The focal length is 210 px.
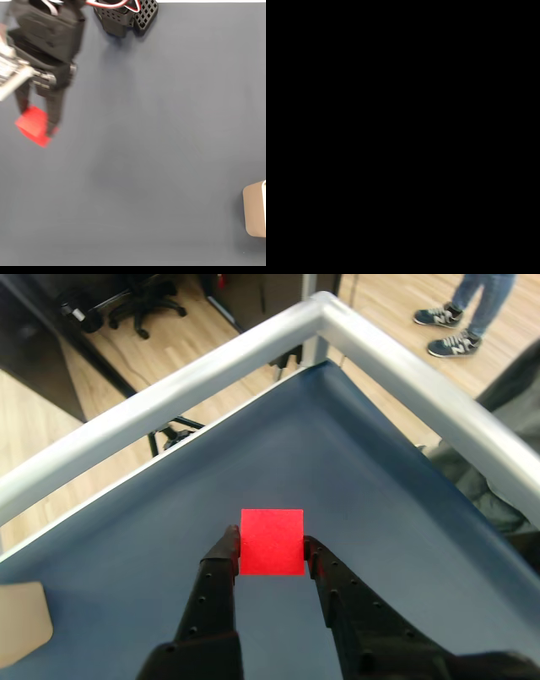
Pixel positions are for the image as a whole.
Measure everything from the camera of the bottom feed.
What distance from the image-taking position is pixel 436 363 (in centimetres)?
101.5
